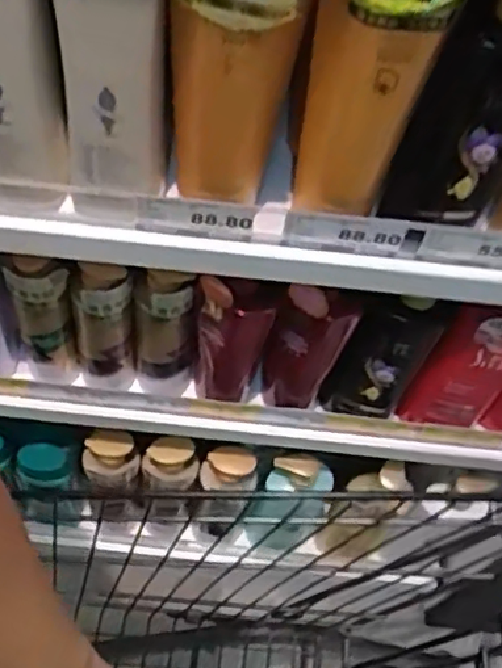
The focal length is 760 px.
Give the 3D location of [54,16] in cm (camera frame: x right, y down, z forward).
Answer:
(-12.1, -19.3, 47.4)

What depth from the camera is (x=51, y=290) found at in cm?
72.0

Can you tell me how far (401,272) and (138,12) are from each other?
27.9 centimetres

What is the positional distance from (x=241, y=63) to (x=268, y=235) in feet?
0.51

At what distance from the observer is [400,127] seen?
0.54 meters

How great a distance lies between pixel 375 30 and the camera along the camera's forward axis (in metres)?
0.47

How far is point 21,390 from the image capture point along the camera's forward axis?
846 mm

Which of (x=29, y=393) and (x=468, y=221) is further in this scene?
(x=29, y=393)

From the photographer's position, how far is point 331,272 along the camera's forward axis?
2.037ft

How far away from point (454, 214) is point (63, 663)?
1.371ft

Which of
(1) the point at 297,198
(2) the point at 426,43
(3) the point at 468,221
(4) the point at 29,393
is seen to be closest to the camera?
(2) the point at 426,43

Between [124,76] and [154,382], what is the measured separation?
0.42 meters

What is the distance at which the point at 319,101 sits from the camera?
55.2 centimetres

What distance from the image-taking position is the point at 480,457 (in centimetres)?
88.3

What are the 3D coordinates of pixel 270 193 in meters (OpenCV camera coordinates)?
(0.015, -0.118, 0.667)

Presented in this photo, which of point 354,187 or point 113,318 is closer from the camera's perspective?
point 354,187

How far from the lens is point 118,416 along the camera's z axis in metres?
0.86

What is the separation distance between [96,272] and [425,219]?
291 millimetres

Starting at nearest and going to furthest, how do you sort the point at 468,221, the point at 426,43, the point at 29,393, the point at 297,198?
the point at 426,43 < the point at 468,221 < the point at 297,198 < the point at 29,393

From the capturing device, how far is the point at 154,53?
0.49 metres

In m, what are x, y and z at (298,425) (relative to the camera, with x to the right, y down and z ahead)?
(0.053, 0.105, 0.864)

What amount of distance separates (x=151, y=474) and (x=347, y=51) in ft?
2.00

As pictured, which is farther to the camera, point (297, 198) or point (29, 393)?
point (29, 393)
